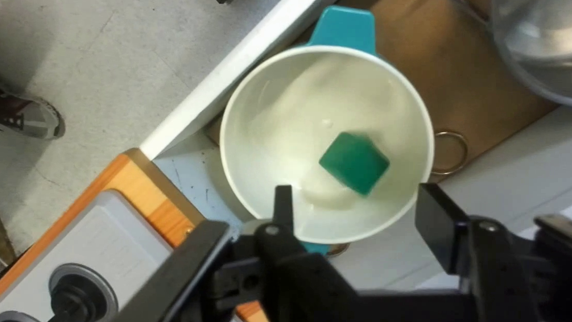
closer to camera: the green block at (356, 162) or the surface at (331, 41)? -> The surface at (331, 41).
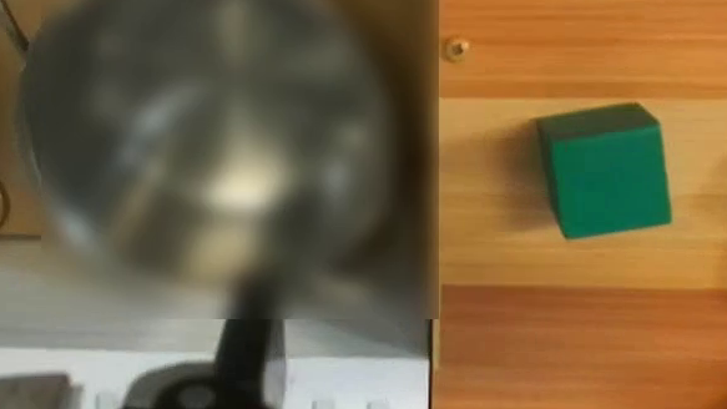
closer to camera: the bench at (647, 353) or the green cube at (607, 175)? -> The green cube.
